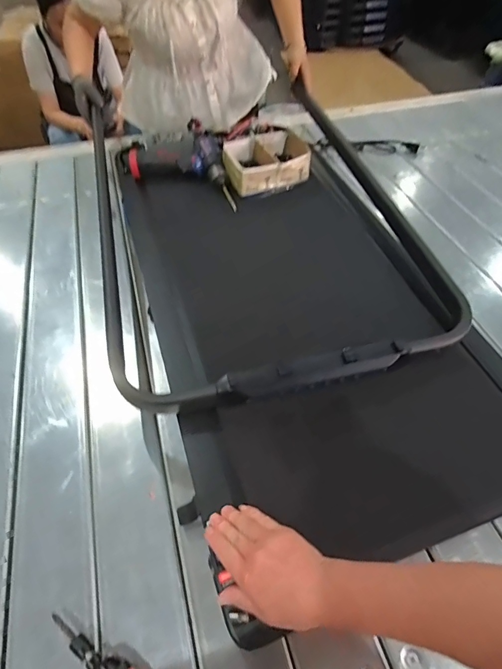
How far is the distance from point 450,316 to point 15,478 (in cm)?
69.5

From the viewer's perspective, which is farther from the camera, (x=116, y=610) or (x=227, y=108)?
(x=227, y=108)

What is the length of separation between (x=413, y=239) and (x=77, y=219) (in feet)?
2.504

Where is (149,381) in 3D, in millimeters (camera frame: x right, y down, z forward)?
(-167, 78, 647)

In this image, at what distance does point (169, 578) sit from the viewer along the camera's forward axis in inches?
18.68

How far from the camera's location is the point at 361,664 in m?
0.421

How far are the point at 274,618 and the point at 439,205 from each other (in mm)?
1063

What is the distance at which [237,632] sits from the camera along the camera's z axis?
38.6 centimetres

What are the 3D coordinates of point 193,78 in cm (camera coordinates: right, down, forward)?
(-16.0, -71.9, 109.8)

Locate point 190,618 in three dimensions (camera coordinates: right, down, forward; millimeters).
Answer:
(-69, 325, 448)

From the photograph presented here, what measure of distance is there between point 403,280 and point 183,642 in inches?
24.68

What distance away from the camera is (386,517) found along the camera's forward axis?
1.665ft

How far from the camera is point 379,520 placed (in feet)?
1.668

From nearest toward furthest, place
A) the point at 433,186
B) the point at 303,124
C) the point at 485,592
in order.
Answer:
the point at 485,592 → the point at 433,186 → the point at 303,124

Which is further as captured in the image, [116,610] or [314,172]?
[314,172]

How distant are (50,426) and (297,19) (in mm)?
1198

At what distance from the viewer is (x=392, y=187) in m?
1.055

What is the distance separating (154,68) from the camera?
109.9cm

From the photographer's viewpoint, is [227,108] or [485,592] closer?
[485,592]

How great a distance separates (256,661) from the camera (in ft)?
1.397

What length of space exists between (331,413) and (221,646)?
29.5cm

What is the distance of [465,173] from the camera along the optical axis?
109.7 centimetres

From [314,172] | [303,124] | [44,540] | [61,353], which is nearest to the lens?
[44,540]
